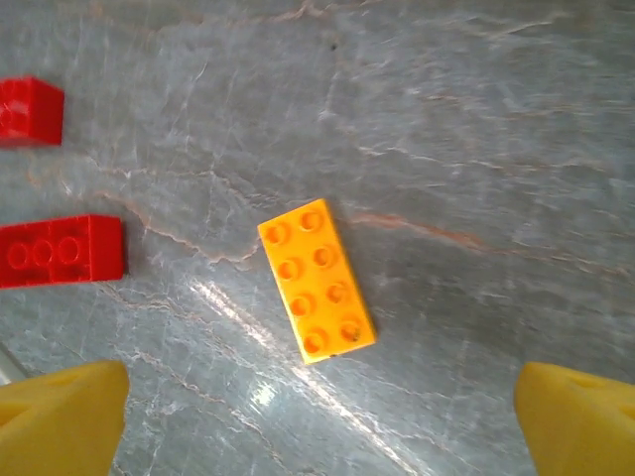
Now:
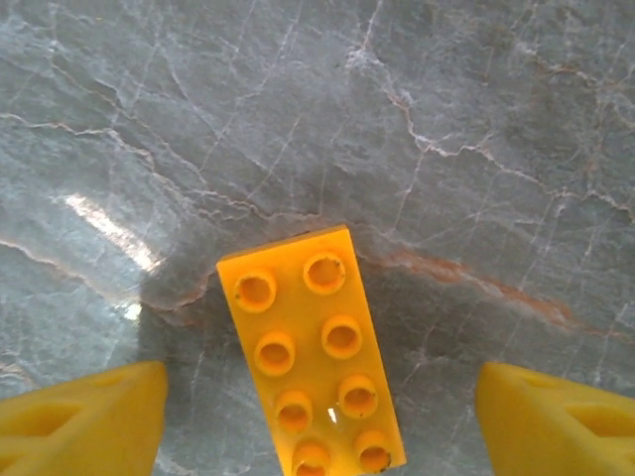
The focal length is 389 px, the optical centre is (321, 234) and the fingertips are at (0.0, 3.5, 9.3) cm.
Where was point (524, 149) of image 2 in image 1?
[424, 143]
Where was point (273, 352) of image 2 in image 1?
[286, 269]
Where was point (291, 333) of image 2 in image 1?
[295, 256]
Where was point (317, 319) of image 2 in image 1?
[308, 246]
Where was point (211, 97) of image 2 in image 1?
[255, 147]
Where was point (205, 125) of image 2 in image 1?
[253, 161]
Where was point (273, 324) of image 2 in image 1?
[285, 252]
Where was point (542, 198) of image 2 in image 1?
[441, 169]
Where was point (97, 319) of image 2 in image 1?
[204, 270]
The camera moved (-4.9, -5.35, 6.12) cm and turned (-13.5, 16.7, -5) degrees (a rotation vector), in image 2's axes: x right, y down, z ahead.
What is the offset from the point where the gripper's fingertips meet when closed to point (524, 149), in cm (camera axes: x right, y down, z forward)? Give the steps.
In image 1: (424, 143)
Lens distortion: small
Corrected for the turn = (424, 143) rotated by (13.5, -16.7, 5) degrees = (324, 49)
Shift in x = 324 - 524 = -200 px
Pixels from centre = 324 - 321 = 3 px
Depth = (focal length * move right - pixels from centre * move ahead) / shift = (389 * (-4.9) - 3 * 6.12) / (-200) = (-1906.1 - 18.36) / (-200) = -1924.46 / (-200) = 9.6 cm
Right of the camera = (x - centre x) * depth / focal length = (524 - 321) * 9.6 / 389 = 5.0 cm
Down from the camera = (y - centre y) * depth / focal length = (149 - 234) * 9.6 / 389 = -2.1 cm
Offset = (right, down, depth) - fingertips = (5.0, -2.1, 9.6) - (0.0, 3.5, 9.3) = (5.0, -5.6, 0.3) cm
Would closing now pinch that exact spot? no
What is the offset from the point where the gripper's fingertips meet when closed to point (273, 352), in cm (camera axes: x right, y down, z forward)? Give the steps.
In image 1: (286, 269)
Lens distortion: small
Corrected for the turn = (286, 269) rotated by (13.5, -16.7, 5) degrees = (165, 167)
Shift in y = 167 - 352 = -185 px
Pixels from centre = 167 - 234 = -67 px
Depth = (focal length * move down - pixels from centre * move ahead) / shift = (389 * (-5.35) - (-67) * 6.12) / (-185) = (-2081.15 - (-410.04)) / (-185) = -1671.11 / (-185) = 9.0 cm
Right of the camera = (x - centre x) * depth / focal length = (273 - 321) * 9.0 / 389 = -1.1 cm
Down from the camera = (y - centre y) * depth / focal length = (352 - 234) * 9.0 / 389 = 2.7 cm
Offset = (right, down, depth) - fingertips = (-1.1, 2.7, 9.0) - (0.0, 3.5, 9.3) = (-1.1, -0.8, -0.3) cm
Would closing now pinch that exact spot? yes
